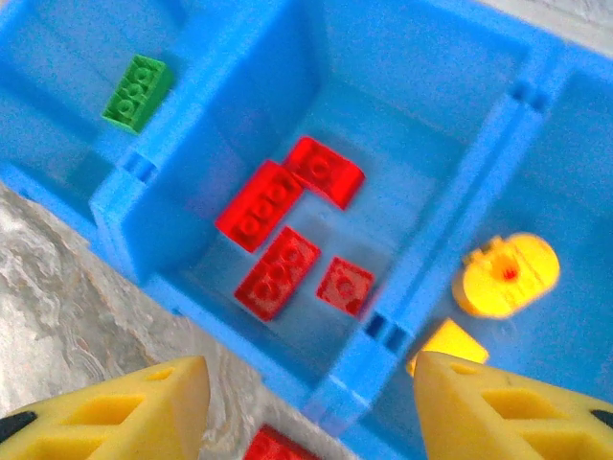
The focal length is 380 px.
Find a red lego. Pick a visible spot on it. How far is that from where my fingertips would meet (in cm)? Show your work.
Where the fingertips would meet: pixel (312, 372), depth ≈ 9.3 cm
Red lego: pixel (318, 167), depth ≈ 28.2 cm
Forward = object depth - fingertip depth = 28.2 - 9.3 = 18.9 cm
Right of the fingertips ≈ 0.7 cm
Down from the fingertips ≈ -8.3 cm
Straight-line distance = √(forward² + right² + down²) = √(18.9² + 0.7² + (-8.3)²) = 20.7 cm
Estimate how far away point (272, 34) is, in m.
0.217
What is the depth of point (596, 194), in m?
0.254
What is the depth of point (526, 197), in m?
0.277
